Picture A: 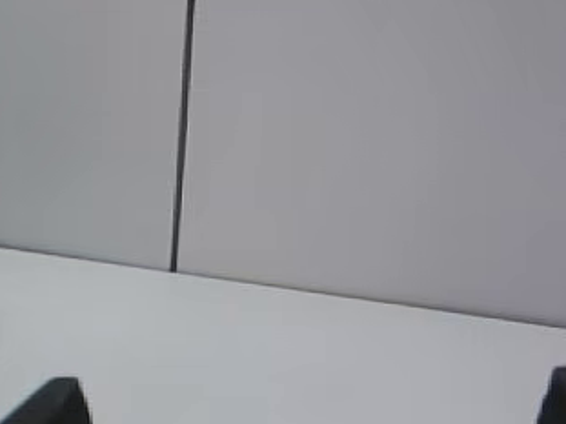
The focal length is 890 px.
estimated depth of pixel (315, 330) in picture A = 520 mm
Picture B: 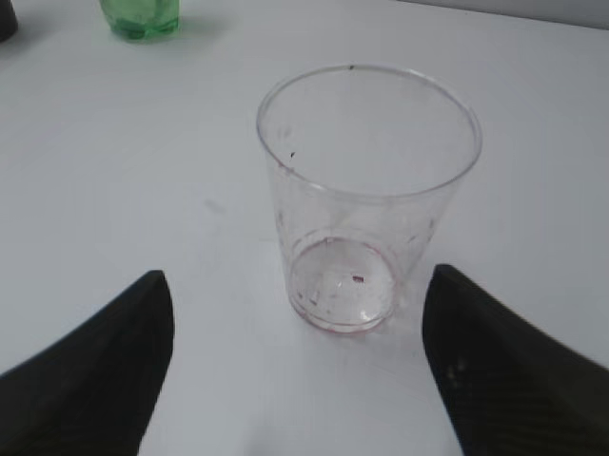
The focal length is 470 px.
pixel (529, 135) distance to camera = 298 mm
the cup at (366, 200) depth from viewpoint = 131 mm
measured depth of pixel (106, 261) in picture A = 568 mm
